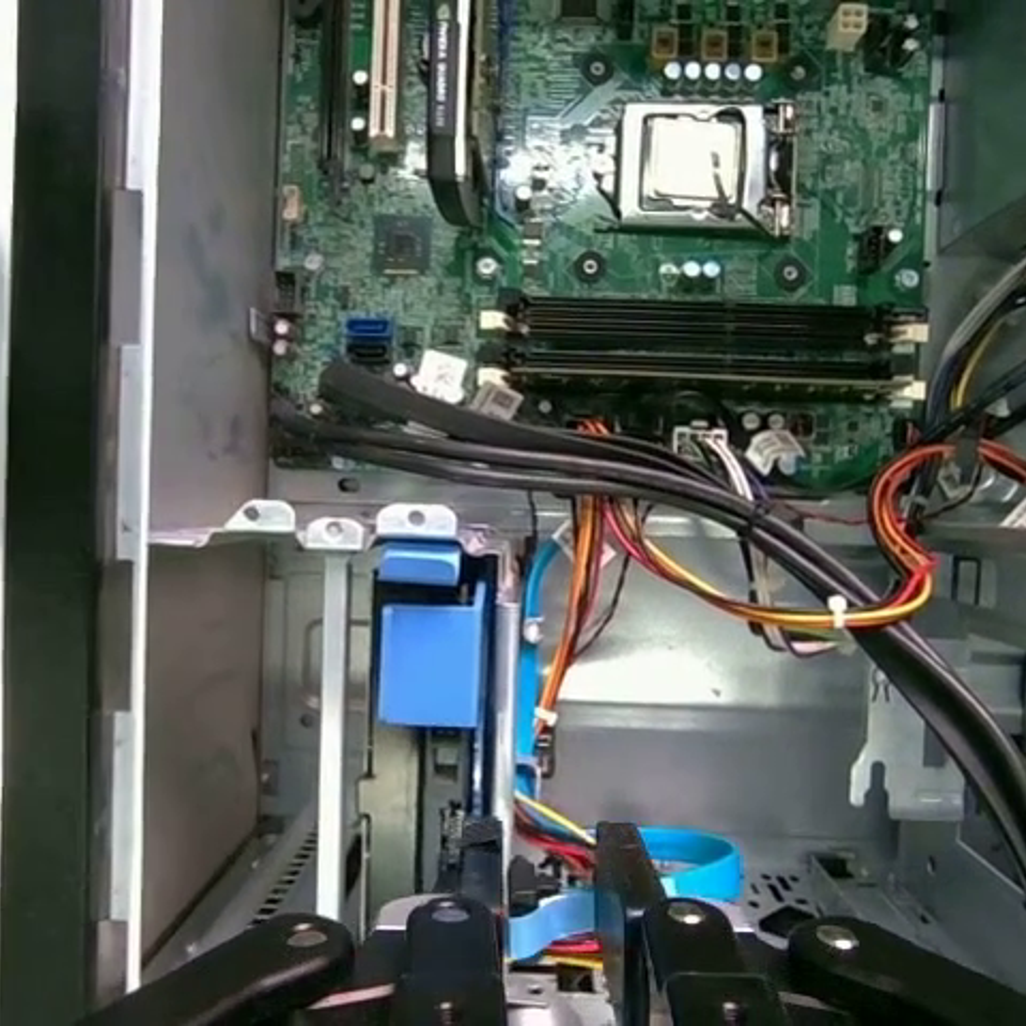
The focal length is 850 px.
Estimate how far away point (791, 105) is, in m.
0.311
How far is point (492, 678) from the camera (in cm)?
19.3
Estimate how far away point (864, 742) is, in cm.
27.7
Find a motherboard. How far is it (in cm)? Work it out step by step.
Location: (640, 214)
Edge pixels: (278, 224), (925, 246)
Span in pixels = √((925 - 278)² + (246 - 224)²) = 647 px
True span ≈ 24.4 cm
Distance from the camera = focal length × true span / span in pixels = 850 × 24.4 / 647 = 32.1 cm
